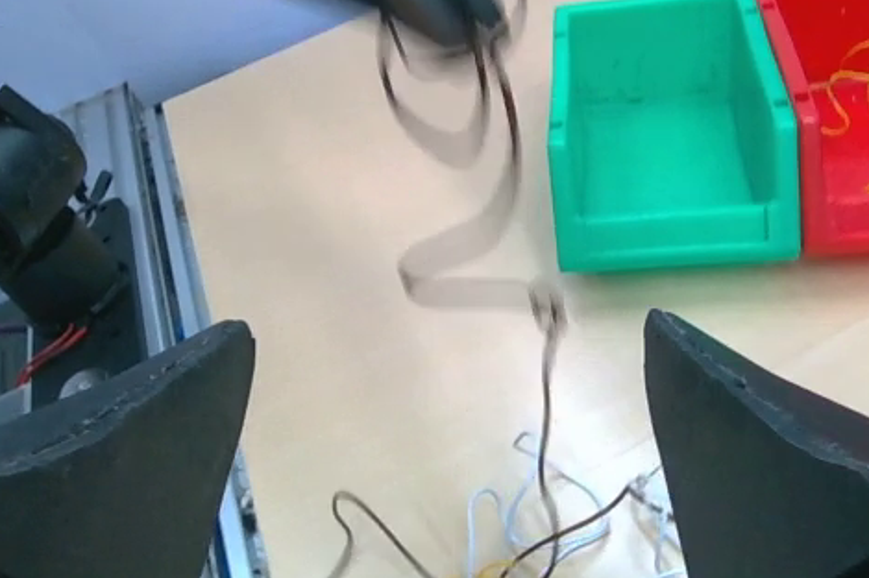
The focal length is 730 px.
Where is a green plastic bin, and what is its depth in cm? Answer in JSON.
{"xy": [675, 170], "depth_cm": 45.0}
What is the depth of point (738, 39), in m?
0.434
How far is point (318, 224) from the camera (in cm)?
49.6
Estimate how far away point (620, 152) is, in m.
0.471
